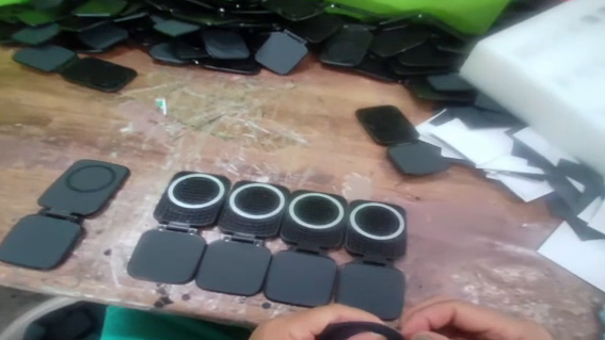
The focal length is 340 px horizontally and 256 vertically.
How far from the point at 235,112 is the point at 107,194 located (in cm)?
19.3

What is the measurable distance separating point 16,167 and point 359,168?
1.177ft

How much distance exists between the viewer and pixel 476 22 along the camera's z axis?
54.8cm

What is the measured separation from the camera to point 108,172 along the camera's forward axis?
0.34m

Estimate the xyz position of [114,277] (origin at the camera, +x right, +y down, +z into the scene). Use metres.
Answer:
(-0.162, 0.123, 0.276)

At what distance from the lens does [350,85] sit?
0.48 metres

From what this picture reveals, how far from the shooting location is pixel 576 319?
0.29 metres

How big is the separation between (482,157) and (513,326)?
0.26 metres

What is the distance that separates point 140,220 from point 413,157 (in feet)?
0.98

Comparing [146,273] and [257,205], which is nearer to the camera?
[146,273]

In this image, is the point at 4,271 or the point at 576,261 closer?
the point at 4,271

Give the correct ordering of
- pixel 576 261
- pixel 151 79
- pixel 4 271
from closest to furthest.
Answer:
1. pixel 4 271
2. pixel 576 261
3. pixel 151 79

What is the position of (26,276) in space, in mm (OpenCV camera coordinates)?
(-236, 120, 270)

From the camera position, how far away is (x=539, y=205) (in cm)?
37.2

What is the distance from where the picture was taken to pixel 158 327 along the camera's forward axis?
0.38 meters

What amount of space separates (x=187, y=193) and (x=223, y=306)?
14.8 centimetres

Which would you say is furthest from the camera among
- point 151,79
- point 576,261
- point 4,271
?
point 151,79

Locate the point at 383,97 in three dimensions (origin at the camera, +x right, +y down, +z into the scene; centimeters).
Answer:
(10.7, -12.5, 47.3)

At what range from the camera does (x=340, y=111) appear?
1.465 feet

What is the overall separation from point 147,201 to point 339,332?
0.24m

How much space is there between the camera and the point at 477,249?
0.33 metres

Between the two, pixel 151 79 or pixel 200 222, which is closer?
pixel 200 222

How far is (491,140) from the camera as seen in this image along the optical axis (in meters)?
0.41
